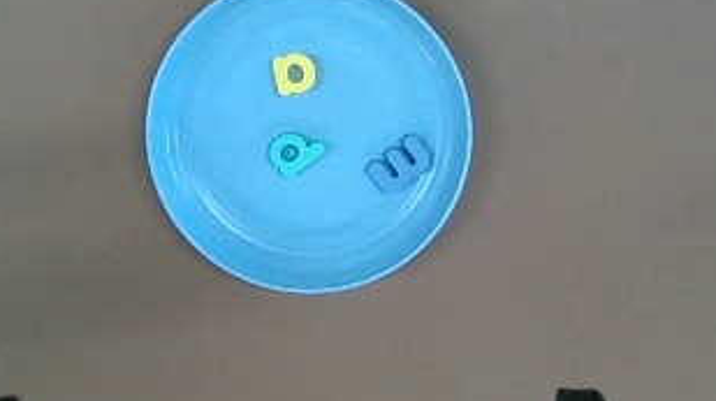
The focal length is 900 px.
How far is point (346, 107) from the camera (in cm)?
56.2
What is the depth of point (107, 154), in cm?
56.9
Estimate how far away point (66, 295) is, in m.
0.579
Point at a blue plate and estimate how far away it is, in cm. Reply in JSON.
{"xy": [309, 112], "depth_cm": 56.2}
